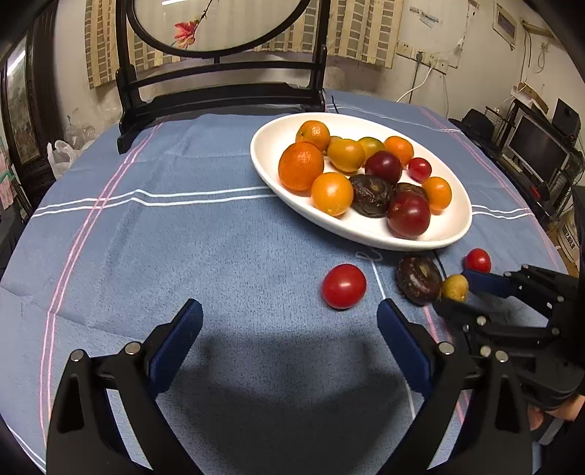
Operator: Quick one: in the image, is the small yellow-green fruit at x=455, y=287 right of the red tomato at x=343, y=286 or left of it?
Robot: Right.
Operator: Is the dark wooden stand at x=219, y=95 a place that the small yellow-green fruit at x=455, y=287 reaches by moving closer to the camera or farther from the camera?
Robot: Farther.
Operator: Moving the red tomato at x=343, y=286 horizontally to reach the dark wooden stand at x=219, y=95: right or left?
Robot: Left.
